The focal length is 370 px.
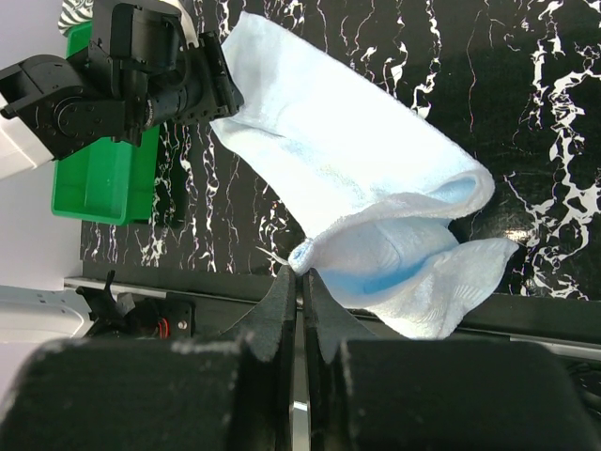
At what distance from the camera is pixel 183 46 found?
40.3 cm

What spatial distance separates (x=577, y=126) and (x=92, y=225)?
813 millimetres

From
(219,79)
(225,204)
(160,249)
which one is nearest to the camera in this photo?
(219,79)

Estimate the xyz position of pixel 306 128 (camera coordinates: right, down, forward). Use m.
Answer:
(0.003, -0.131, 0.476)

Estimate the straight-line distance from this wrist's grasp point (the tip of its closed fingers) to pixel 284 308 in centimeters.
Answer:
4.8

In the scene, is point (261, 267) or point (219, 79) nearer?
point (219, 79)

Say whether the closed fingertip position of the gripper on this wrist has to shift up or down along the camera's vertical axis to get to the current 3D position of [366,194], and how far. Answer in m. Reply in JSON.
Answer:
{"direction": "up", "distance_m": 0.060}

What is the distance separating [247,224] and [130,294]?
29.1cm

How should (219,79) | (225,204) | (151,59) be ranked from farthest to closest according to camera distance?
(225,204) > (219,79) > (151,59)

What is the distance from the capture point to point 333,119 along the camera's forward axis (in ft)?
1.50

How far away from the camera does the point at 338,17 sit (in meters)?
0.48

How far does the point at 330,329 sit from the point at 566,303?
0.36 metres

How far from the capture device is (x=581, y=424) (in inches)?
1.18

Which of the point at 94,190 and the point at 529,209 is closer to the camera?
the point at 529,209

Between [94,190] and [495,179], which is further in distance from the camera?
[94,190]

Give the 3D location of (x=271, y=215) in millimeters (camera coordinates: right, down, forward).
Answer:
(-46, -20, 522)

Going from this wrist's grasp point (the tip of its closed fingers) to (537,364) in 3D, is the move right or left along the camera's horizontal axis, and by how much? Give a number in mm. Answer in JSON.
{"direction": "right", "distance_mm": 23}

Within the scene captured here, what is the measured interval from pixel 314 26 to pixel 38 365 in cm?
55.0

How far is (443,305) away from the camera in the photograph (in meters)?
0.35

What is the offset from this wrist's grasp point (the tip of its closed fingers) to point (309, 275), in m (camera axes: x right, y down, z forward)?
(0.004, -0.002, -0.014)

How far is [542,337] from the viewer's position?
0.35 metres

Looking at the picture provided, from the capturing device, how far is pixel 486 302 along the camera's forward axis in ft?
1.24

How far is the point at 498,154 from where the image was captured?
0.38 m

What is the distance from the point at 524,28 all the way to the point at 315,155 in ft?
0.85

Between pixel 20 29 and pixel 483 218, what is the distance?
907mm

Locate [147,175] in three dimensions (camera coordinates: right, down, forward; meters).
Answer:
(-0.274, -0.095, 0.642)

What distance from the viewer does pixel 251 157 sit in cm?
52.3
